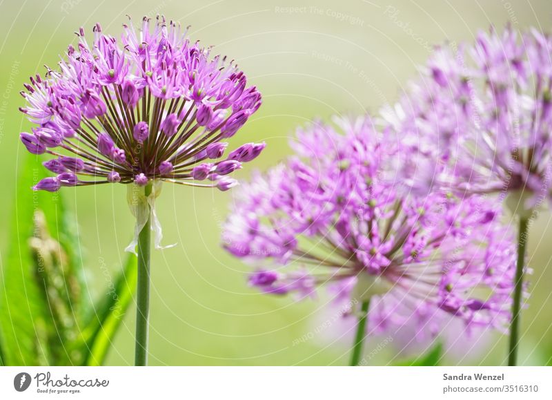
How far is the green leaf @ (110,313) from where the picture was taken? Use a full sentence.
Measured from the camera, the green leaf @ (110,313) is 37.5 cm away.
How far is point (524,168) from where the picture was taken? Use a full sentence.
Measured from the camera, point (524,168) is 40.8 cm away.
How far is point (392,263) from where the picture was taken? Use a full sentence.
Measured from the camera, point (392,263) is 42.1 cm away.
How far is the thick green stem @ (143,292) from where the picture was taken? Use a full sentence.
Measured from the camera, the thick green stem @ (143,292) is 35.4 cm away.
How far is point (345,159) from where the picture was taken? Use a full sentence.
Measured from the camera, point (345,159) is 42.6 cm away.
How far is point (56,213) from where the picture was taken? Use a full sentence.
Measured from the camera, point (56,213) is 41.6 cm away.
